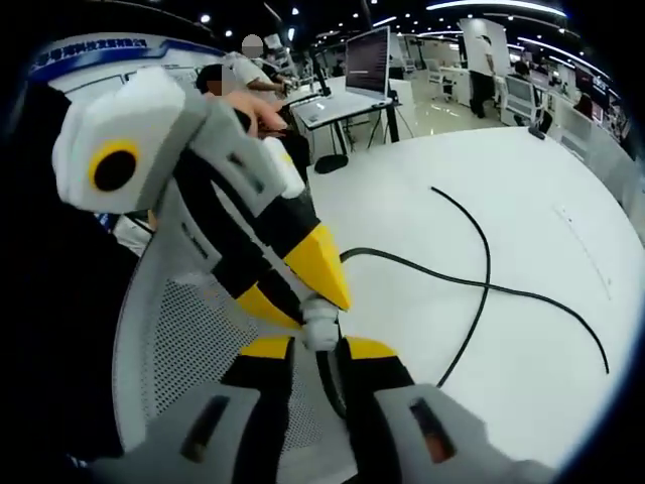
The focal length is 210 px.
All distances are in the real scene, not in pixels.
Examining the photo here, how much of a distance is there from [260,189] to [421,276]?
288 millimetres

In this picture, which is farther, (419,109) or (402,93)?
(419,109)

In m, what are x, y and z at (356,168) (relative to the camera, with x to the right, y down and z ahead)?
(0.092, -0.206, 0.548)

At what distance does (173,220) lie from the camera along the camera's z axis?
10.3 cm

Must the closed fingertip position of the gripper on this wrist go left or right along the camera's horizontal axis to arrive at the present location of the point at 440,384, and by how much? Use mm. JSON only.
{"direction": "right", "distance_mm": 143}

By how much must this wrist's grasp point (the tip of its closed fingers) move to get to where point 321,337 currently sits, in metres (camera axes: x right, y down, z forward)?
(-0.004, -0.015, -0.025)

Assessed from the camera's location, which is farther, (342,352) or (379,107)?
(379,107)

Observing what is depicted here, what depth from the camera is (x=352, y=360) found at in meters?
0.08

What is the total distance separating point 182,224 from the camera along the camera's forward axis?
0.342 feet

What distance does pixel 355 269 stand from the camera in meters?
0.35

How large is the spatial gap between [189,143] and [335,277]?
102mm

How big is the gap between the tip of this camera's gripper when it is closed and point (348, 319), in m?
0.18

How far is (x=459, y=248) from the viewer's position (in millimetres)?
310

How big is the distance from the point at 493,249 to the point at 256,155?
0.39 m

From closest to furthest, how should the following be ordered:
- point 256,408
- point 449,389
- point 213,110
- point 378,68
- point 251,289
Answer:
point 256,408, point 213,110, point 251,289, point 449,389, point 378,68

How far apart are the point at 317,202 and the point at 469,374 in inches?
17.76

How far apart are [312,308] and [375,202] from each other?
37.3 centimetres

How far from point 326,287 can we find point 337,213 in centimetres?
35.8

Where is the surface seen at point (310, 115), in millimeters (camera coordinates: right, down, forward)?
(-32, -367, 525)

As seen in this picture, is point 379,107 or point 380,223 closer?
point 380,223

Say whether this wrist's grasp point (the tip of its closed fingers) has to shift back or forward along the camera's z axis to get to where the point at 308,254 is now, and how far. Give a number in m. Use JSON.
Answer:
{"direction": "back", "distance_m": 0.030}

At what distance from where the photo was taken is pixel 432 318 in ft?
0.84

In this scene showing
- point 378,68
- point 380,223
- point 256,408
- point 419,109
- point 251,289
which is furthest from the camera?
point 419,109

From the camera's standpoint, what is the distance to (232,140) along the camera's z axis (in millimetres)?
84

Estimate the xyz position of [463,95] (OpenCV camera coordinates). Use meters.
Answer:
(2.824, -2.997, 2.759)

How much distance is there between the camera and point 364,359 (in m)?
0.08

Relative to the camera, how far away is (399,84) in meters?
1.42
